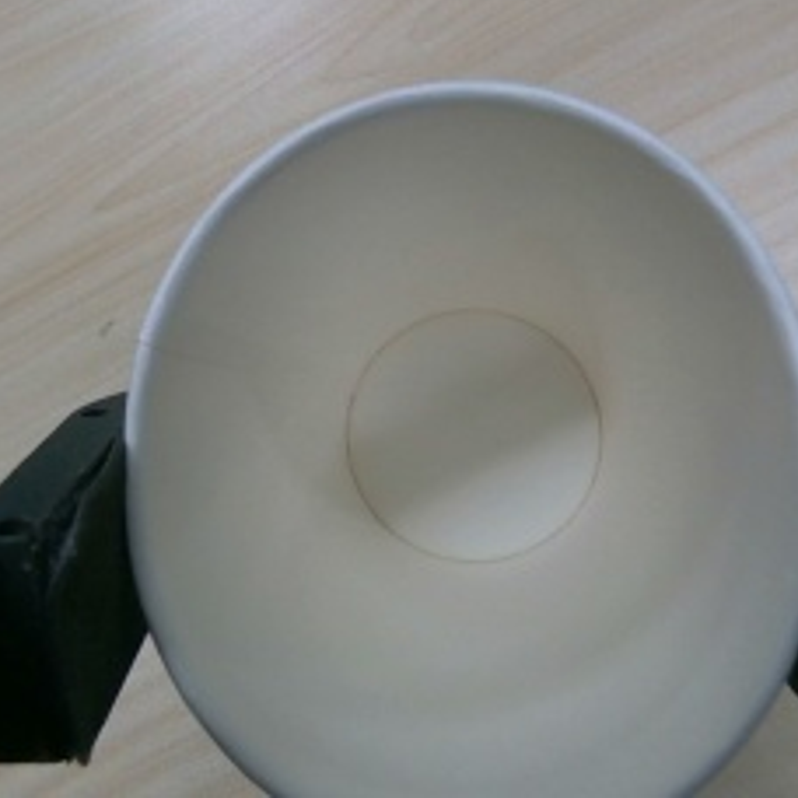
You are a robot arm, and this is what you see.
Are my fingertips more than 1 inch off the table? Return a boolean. true
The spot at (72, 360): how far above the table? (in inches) 0
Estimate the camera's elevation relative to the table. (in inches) 7
